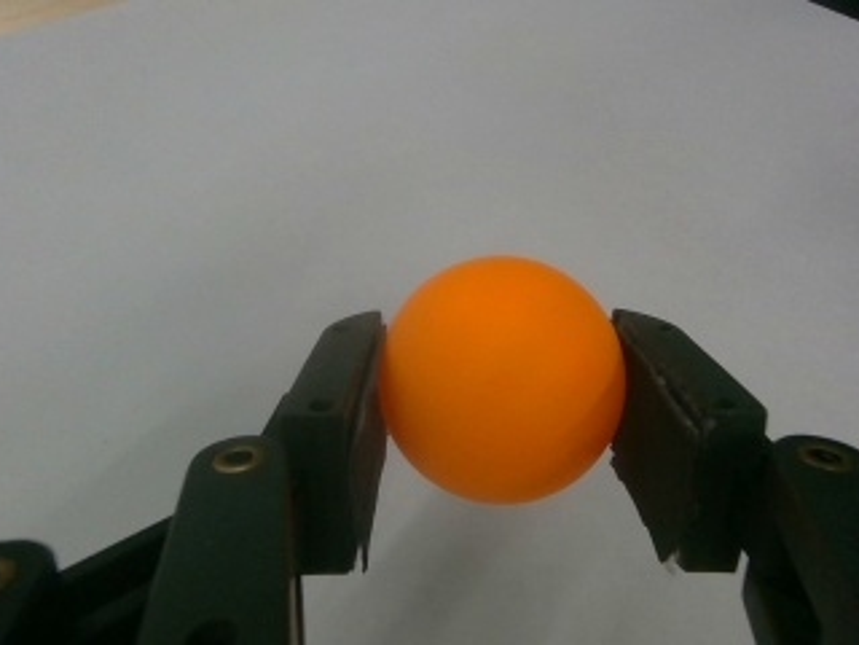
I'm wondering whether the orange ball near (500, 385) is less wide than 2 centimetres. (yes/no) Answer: no
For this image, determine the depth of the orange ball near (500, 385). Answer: about 6.9 centimetres
